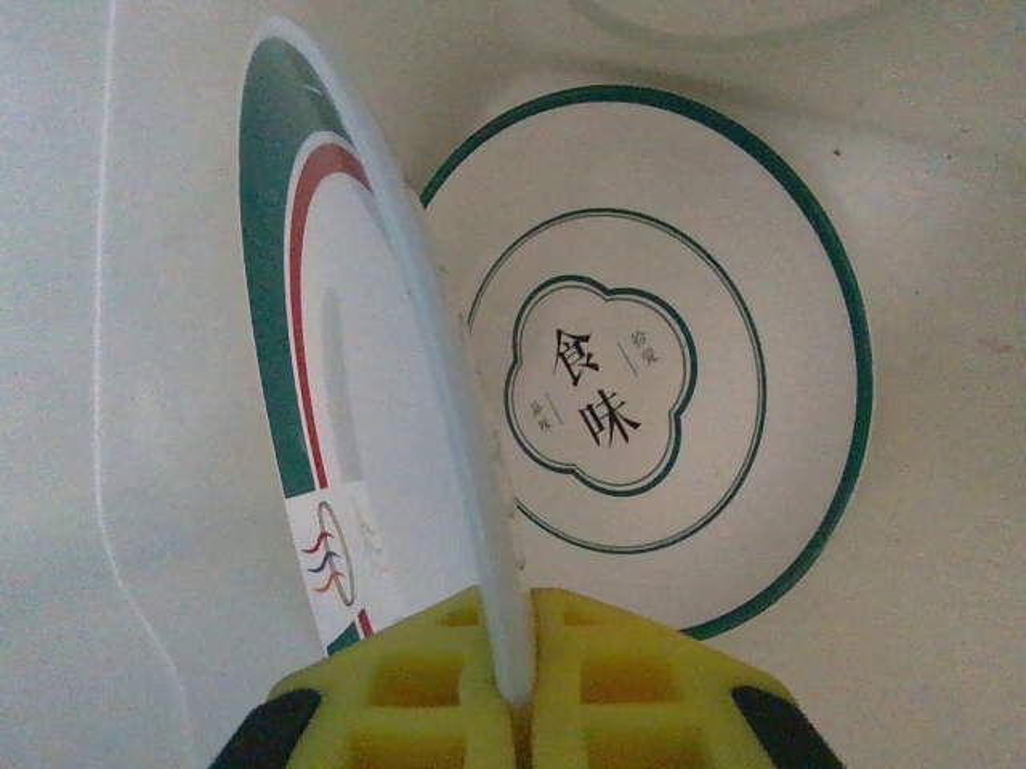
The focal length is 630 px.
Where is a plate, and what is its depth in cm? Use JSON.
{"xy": [664, 316], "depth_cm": 19.6}
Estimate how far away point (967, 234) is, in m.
0.16
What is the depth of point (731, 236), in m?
0.18
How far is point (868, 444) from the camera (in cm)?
17.6
